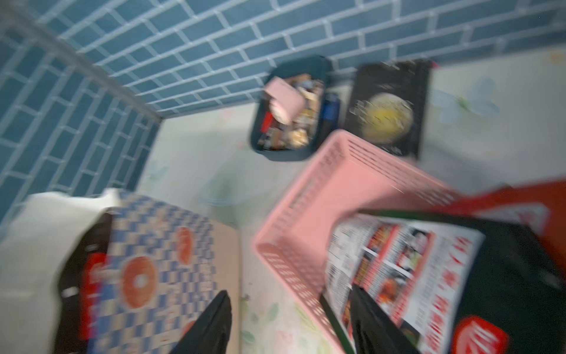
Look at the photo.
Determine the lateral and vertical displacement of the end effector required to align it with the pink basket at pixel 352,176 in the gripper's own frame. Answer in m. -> Move 0.134 m to the right and 0.081 m down.
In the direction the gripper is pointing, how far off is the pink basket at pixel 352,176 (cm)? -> Around 30.9 cm forward.
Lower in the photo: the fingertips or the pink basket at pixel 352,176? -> The fingertips are lower in the photo.
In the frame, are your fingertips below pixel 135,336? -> No.
